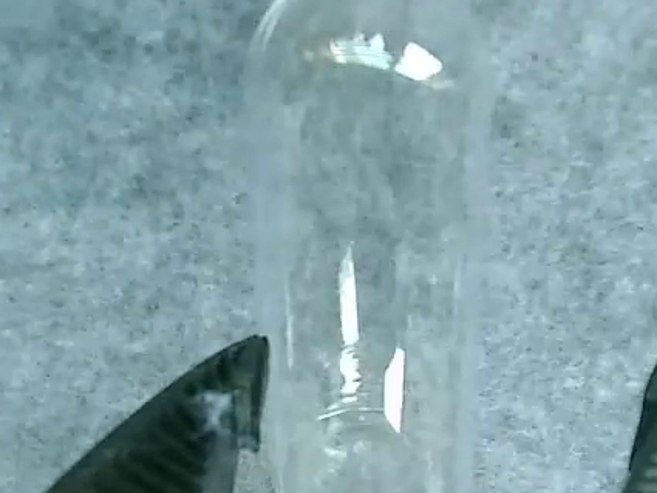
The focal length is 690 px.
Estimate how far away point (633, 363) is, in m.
0.165
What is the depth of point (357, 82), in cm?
13.8
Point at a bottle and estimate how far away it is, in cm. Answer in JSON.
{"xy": [357, 101], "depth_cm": 14.0}
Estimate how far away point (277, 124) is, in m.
0.139
